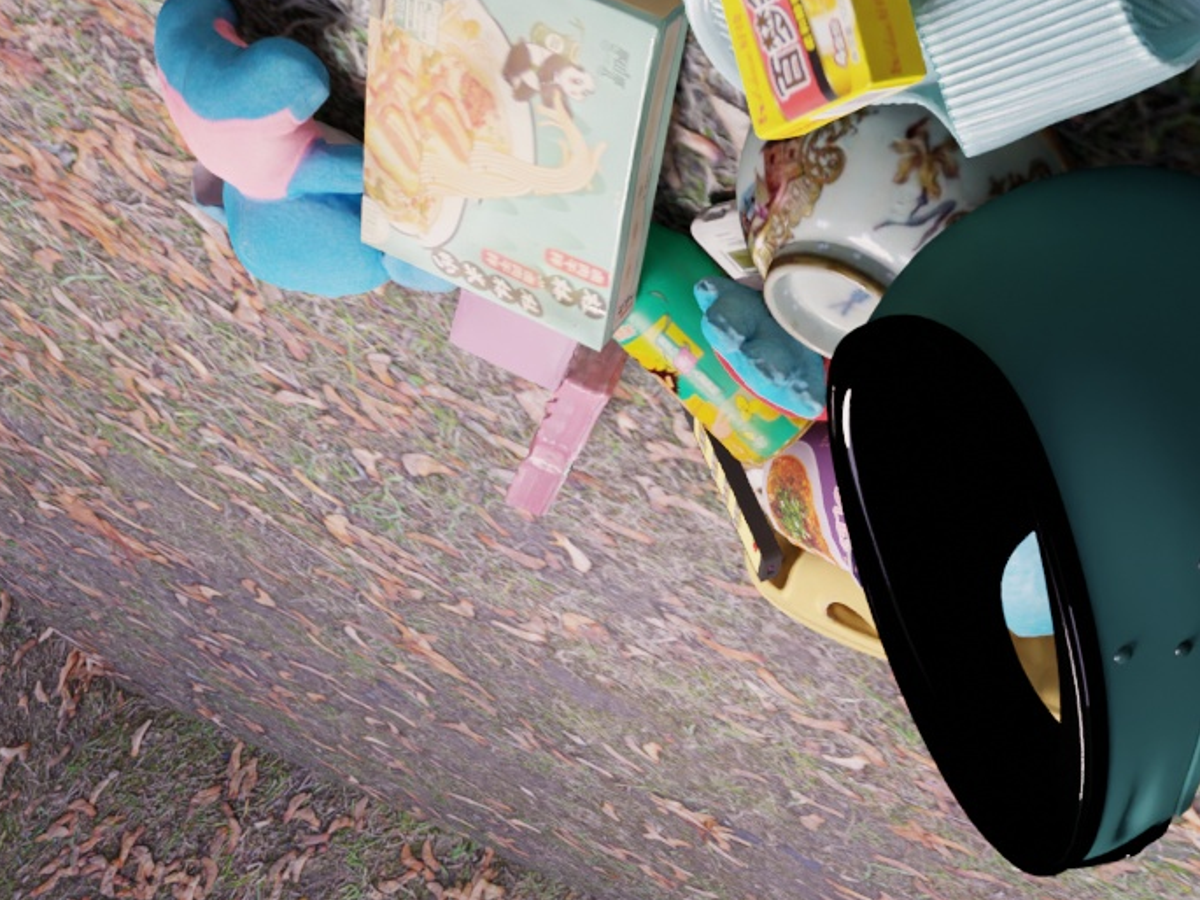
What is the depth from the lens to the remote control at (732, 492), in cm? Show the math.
Edges: (700, 423), (764, 582)
True size parallel to the image plane ≈ 10.3 cm
Size in the image = √((764 − 700)² + (582 − 423)²) = 171 px
Focal length ≈ 1610 px
Distance from the camera = focal length × true size / size in the image = 1610 × 10.3 / 171 = 97.0 cm
